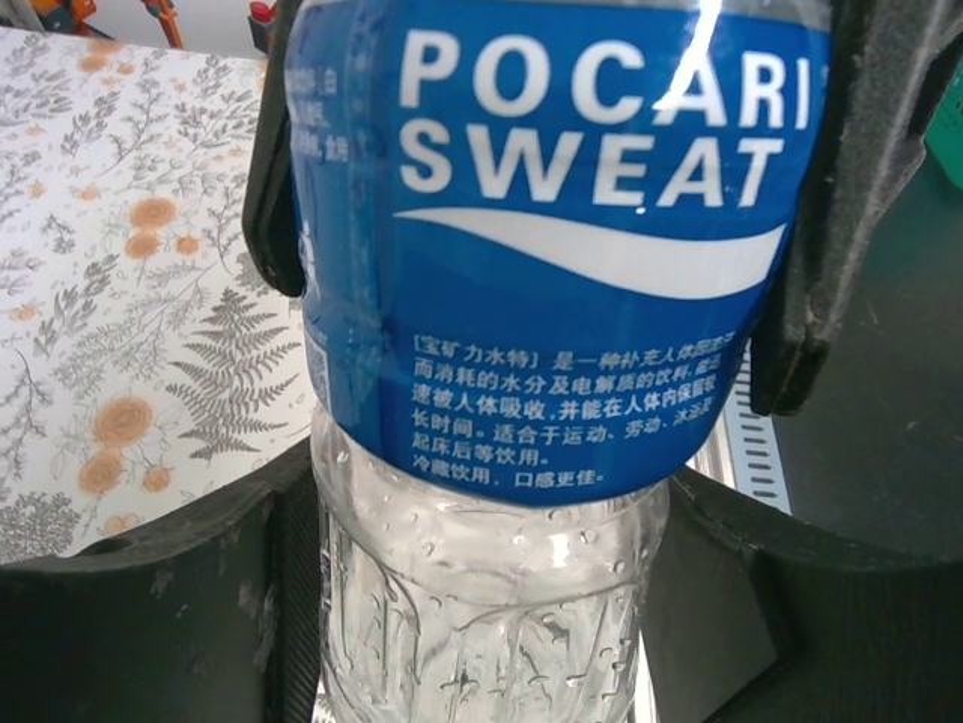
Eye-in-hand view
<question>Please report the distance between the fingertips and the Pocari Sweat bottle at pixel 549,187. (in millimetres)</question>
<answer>106</answer>
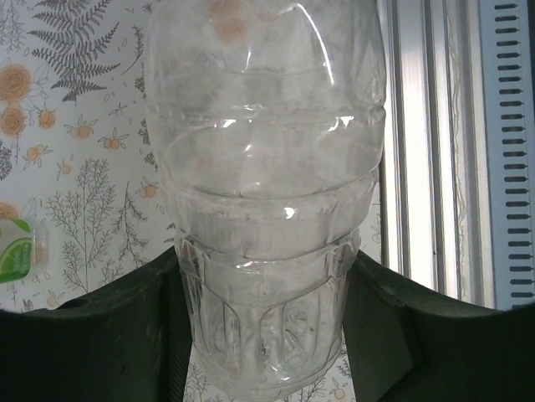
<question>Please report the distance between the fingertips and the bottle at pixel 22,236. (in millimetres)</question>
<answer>265</answer>
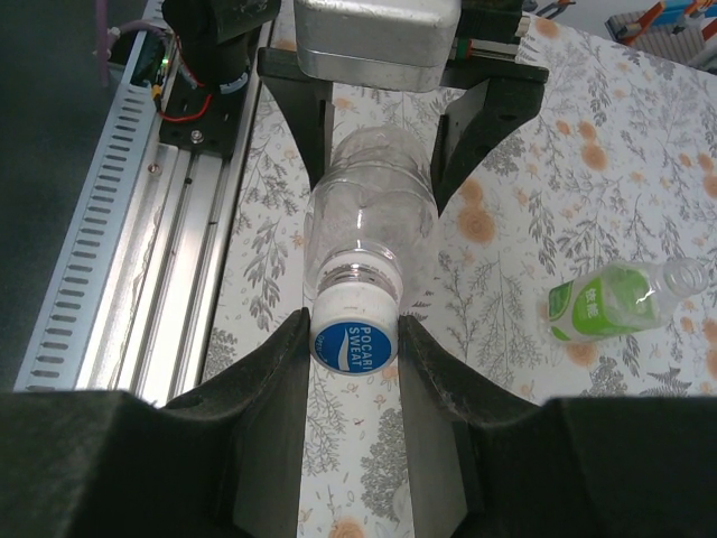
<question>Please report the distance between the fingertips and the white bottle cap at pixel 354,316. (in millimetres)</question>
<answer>17</answer>
